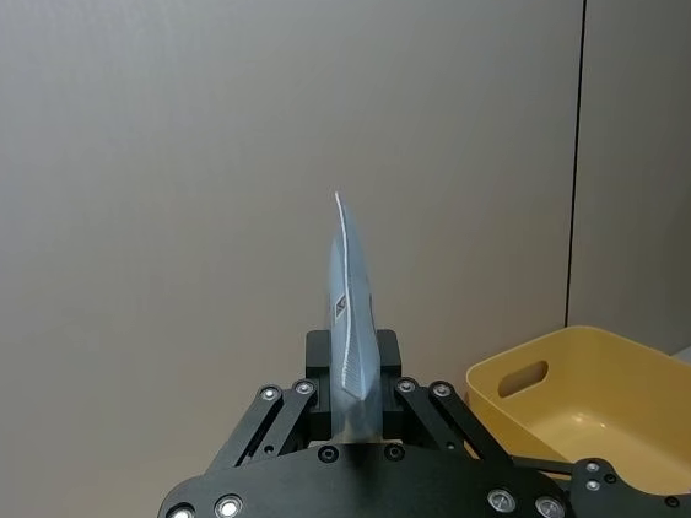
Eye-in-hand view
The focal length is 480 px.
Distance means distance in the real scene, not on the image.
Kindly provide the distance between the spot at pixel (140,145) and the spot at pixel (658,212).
Approximately 609 mm.

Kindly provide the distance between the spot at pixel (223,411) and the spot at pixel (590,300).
Approximately 457 mm.

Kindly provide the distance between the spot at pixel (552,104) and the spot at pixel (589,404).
Approximately 368 mm.

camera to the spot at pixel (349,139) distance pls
Approximately 398 mm.

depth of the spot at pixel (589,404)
Approximately 603 mm.

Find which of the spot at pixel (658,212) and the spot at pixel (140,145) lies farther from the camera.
The spot at pixel (658,212).

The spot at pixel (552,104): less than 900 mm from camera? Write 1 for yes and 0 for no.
1

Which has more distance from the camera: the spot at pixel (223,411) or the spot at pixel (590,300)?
The spot at pixel (590,300).

